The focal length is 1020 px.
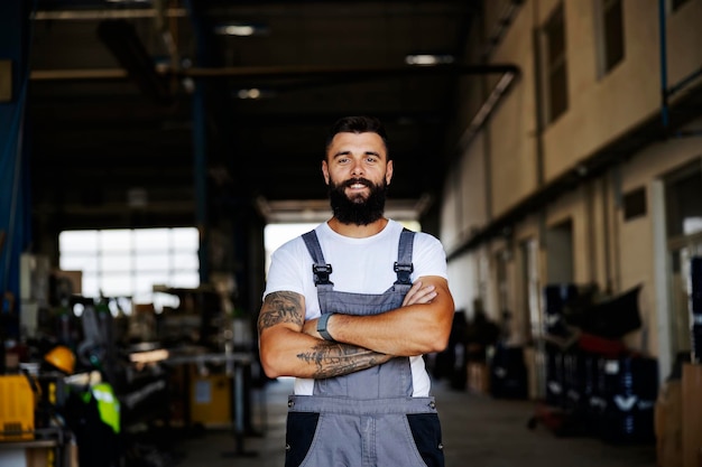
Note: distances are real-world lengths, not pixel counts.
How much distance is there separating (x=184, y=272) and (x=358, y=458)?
3104cm

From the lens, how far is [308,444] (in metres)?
2.40

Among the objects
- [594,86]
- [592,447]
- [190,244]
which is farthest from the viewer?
[190,244]

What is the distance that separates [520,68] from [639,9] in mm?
5851

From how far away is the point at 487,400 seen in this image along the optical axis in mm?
15703

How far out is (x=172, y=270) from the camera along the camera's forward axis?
32.8 m

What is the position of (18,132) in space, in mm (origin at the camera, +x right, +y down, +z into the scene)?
(-2158, -655, 6590)

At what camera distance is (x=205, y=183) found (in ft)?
52.2

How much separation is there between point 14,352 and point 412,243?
3.93 metres

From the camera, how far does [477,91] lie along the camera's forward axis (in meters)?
19.0

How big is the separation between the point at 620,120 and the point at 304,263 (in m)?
8.12

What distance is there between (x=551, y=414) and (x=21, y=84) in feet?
21.5

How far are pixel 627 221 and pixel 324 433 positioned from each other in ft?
29.0

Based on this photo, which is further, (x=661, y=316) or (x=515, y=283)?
(x=515, y=283)

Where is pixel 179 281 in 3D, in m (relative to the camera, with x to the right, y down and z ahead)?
(-5.59, 1.58, 33.19)

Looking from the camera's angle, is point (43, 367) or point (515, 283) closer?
point (43, 367)

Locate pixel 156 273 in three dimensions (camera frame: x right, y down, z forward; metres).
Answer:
(-6.35, 1.32, 33.16)

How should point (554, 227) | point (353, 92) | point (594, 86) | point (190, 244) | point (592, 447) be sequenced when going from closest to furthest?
point (592, 447) < point (594, 86) < point (554, 227) < point (353, 92) < point (190, 244)

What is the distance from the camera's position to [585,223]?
40.3 feet

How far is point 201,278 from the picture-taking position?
51.0 feet

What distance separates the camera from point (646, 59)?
363 inches

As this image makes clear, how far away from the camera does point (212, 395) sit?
37.6 feet

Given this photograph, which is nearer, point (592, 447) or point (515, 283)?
point (592, 447)
